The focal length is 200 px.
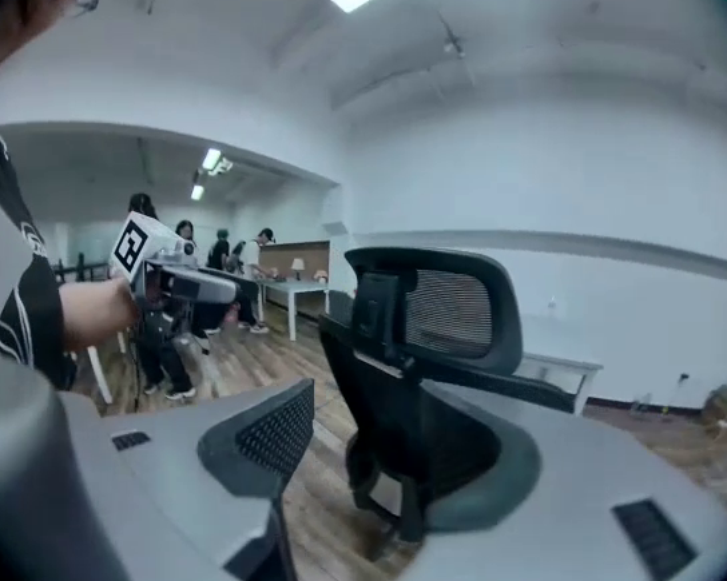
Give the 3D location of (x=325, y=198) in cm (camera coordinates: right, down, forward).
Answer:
(-52.8, -126.0, 257.7)

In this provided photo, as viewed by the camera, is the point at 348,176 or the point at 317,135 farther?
the point at 348,176

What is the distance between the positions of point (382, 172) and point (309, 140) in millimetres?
940

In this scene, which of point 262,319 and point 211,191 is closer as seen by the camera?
point 262,319

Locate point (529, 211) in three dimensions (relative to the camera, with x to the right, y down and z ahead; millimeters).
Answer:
(1342, -622, 1270)

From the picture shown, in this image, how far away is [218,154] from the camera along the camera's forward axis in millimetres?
2501

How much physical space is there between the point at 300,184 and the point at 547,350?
4181 millimetres

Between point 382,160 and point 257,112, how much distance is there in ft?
4.785

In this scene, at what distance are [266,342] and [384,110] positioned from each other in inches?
132.19

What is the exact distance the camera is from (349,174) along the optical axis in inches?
96.86

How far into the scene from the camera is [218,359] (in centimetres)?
192.9

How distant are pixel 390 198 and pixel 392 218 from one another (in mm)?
233

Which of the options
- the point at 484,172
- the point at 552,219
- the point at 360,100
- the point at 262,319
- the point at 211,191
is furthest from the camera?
the point at 211,191

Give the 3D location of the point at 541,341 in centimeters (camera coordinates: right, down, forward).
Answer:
(151.0, 45.3, 135.6)

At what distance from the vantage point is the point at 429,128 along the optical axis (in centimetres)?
168.7

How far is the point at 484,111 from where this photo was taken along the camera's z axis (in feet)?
4.307

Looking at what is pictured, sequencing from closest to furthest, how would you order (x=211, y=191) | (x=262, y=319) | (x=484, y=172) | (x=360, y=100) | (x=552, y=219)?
1. (x=552, y=219)
2. (x=484, y=172)
3. (x=360, y=100)
4. (x=262, y=319)
5. (x=211, y=191)

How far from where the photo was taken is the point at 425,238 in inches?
77.52

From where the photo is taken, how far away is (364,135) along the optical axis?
7.320 ft

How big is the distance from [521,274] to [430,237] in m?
0.920

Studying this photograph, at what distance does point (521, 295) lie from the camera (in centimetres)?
145.2

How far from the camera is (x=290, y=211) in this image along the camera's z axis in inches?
140.17

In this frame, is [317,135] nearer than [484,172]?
No
